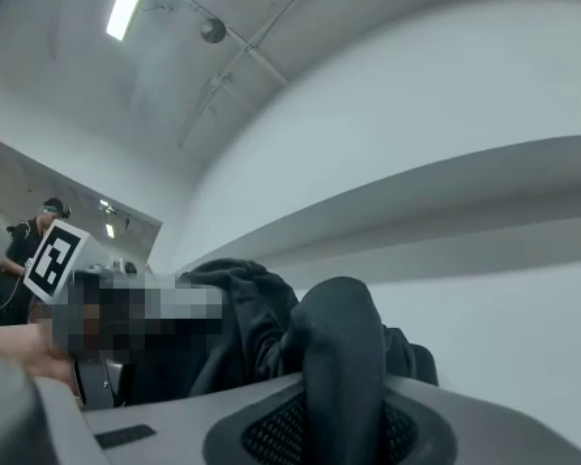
d(the spot at pixel (x=184, y=157), the spot at pixel (x=421, y=234)) (centimetres)	298.6
depth to the spot at pixel (x=435, y=205) (centimetres)	32.6
the spot at pixel (x=462, y=368) distance to camera (centimetres)	18.3
dist the spot at pixel (x=435, y=205) to the spot at pixel (x=448, y=311) (centimetres)	21.0
